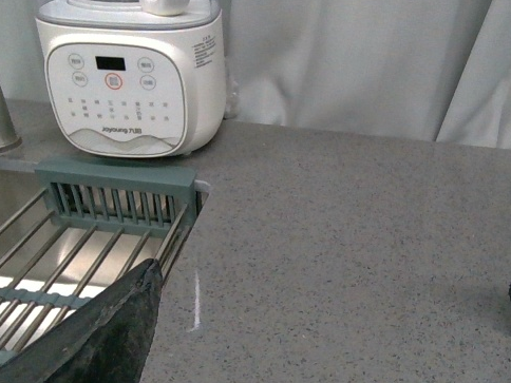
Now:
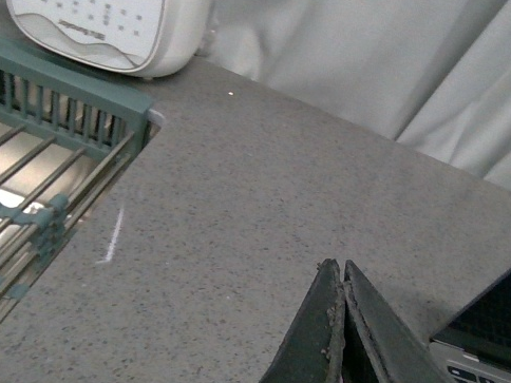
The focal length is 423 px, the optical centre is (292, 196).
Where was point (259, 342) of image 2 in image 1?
[342, 373]
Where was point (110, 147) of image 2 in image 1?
[170, 223]
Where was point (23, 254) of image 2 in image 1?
hidden
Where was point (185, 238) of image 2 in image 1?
[251, 290]
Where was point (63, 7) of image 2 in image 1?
[103, 116]
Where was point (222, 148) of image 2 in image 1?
[267, 197]
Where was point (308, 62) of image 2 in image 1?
[328, 94]
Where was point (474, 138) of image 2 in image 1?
out of view
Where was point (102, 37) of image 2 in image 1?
[140, 131]
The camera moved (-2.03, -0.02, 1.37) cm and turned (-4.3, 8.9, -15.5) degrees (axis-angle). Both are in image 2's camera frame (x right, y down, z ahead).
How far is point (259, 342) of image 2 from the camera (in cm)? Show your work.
Match in image 1: (342, 373)
Lens distortion: small
Corrected for the turn = (342, 373) rotated by (4.3, -8.9, 15.5) degrees = (233, 335)
Disparity in x = 233 - 259 = -26 px
Pixels from centre = 233 - 292 = -59 px
Depth = (focal length · move right - pixels from centre · move ahead) / disparity = (423 · (-2.03) - (-59) · 1.37) / (-26) = (-858.69 - (-80.83)) / (-26) = -777.86 / (-26) = 29.9 cm
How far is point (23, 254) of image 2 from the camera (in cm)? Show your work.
Match in image 1: hidden, so can't triangulate
Estimated depth ≈ 34.4 cm
